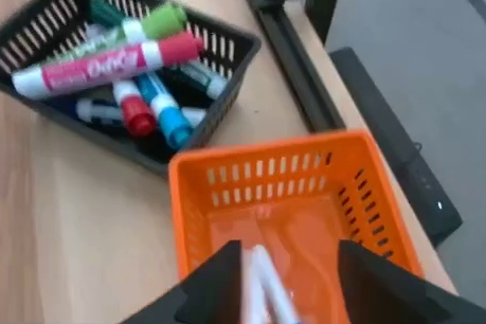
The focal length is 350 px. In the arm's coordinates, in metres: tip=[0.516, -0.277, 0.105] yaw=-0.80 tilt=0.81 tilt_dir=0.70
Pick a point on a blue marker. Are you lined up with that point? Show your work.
Blue marker: pixel (175, 125)
Spot straight below the gripper: (262, 300)
Offset right in the image: about -0.054 m
Offset up in the image: about 0.093 m
Image right, in the arm's axes = (cos(yaw), sin(yaw)) = (cos(-0.80), sin(-0.80)) = (0.697, -0.717)
Image up, in the arm's axes = (-sin(yaw), cos(yaw)) = (0.717, 0.697)
Move = offset right * image right + offset up * image up = -0.054 * (0.697, -0.717) + 0.093 * (0.717, 0.697) = (0.029, 0.104) m
Target = tip + move = (0.516, -0.277) + (0.029, 0.104) = (0.545, -0.173) m
Distance to move = sqrt(0.029^2 + 0.104^2) = 0.108 m
Lined up (within 0.02 m)? 0.108 >= 0.02, so no
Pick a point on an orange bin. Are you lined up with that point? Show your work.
Orange bin: pixel (292, 195)
Spot straight below the gripper: (262, 300)
Offset right in the image: about 0.020 m
Offset up in the image: about 0.067 m
Image right, in the arm's axes = (cos(yaw), sin(yaw)) = (cos(-0.80), sin(-0.80)) = (0.697, -0.717)
Image up, in the arm's axes = (-sin(yaw), cos(yaw)) = (0.717, 0.697)
Move = offset right * image right + offset up * image up = 0.020 * (0.697, -0.717) + 0.067 * (0.717, 0.697) = (0.062, 0.032) m
Target = tip + move = (0.516, -0.277) + (0.062, 0.032) = (0.578, -0.245) m
Distance to move = sqrt(0.062^2 + 0.032^2) = 0.070 m
Lined up (within 0.02 m)? 0.070 >= 0.02, so no
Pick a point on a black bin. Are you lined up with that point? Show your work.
Black bin: pixel (40, 31)
Spot straight below the gripper: (262, 300)
Offset right in the image: about -0.157 m
Offset up in the image: about 0.174 m
Image right, in the arm's axes = (cos(yaw), sin(yaw)) = (cos(-0.80), sin(-0.80)) = (0.697, -0.717)
Image up, in the arm's axes = (-sin(yaw), cos(yaw)) = (0.717, 0.697)
Move = offset right * image right + offset up * image up = -0.157 * (0.697, -0.717) + 0.174 * (0.717, 0.697) = (0.015, 0.234) m
Target = tip + move = (0.516, -0.277) + (0.015, 0.234) = (0.531, -0.043) m
Distance to move = sqrt(0.015^2 + 0.234^2) = 0.234 m
Lined up (within 0.02 m)? 0.234 >= 0.02, so no
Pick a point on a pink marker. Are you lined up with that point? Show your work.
Pink marker: pixel (57, 78)
Spot straight below the gripper: (262, 300)
Offset right in the image: about -0.131 m
Offset up in the image: about 0.125 m
Image right, in the arm's axes = (cos(yaw), sin(yaw)) = (cos(-0.80), sin(-0.80)) = (0.697, -0.717)
Image up, in the arm's axes = (-sin(yaw), cos(yaw)) = (0.717, 0.697)
Move = offset right * image right + offset up * image up = -0.131 * (0.697, -0.717) + 0.125 * (0.717, 0.697) = (-0.002, 0.181) m
Target = tip + move = (0.516, -0.277) + (-0.002, 0.181) = (0.514, -0.096) m
Distance to move = sqrt((-0.002)^2 + 0.181^2) = 0.181 m
Lined up (within 0.02 m)? 0.181 >= 0.02, so no
